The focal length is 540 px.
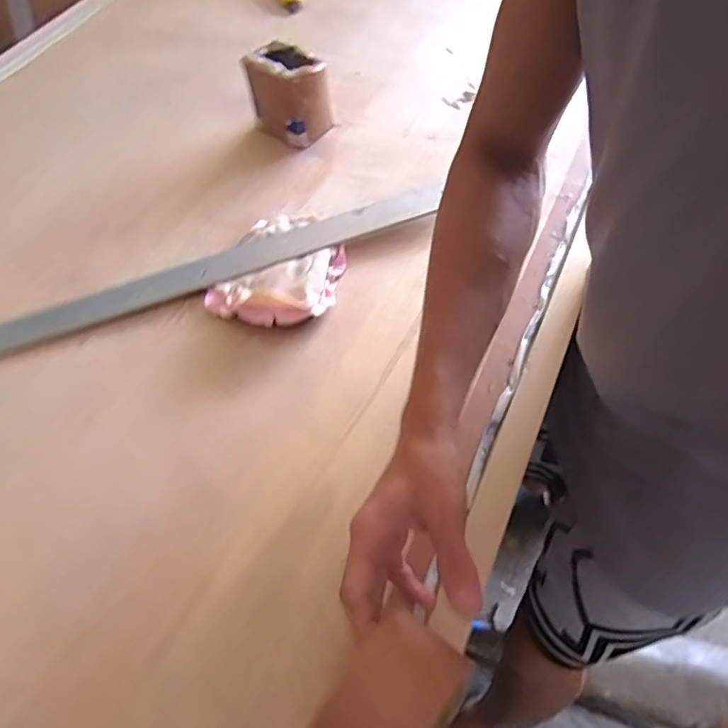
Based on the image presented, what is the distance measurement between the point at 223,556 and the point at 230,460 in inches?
3.04

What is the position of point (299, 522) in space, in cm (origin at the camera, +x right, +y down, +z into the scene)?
(-5.1, 12.4, 42.4)

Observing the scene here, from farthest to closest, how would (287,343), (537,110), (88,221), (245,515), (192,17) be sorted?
1. (192,17)
2. (88,221)
3. (287,343)
4. (245,515)
5. (537,110)

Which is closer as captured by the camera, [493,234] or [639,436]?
[493,234]

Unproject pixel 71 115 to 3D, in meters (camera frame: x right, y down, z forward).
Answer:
(-0.412, -0.351, 0.761)

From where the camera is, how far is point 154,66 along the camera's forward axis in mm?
820

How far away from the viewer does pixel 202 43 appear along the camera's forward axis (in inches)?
34.75

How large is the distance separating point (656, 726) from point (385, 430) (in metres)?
0.950

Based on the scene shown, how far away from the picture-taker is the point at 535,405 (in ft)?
1.496

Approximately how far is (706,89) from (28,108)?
86.4 centimetres

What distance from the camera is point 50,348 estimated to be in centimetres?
52.2

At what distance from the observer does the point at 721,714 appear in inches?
38.38

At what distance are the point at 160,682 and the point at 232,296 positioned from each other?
0.326 meters

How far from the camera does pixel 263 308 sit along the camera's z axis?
497 mm

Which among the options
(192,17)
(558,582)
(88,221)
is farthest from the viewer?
(192,17)

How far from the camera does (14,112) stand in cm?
76.2

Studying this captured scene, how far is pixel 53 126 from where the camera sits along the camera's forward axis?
29.22 inches

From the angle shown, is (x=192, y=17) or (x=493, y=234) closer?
(x=493, y=234)

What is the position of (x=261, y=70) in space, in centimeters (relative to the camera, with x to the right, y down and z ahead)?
(-12.1, -34.6, 63.6)

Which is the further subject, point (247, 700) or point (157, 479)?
point (157, 479)

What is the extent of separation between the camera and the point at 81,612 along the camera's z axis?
395mm

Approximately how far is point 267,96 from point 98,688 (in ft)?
2.056

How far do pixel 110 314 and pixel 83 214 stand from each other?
0.552 feet
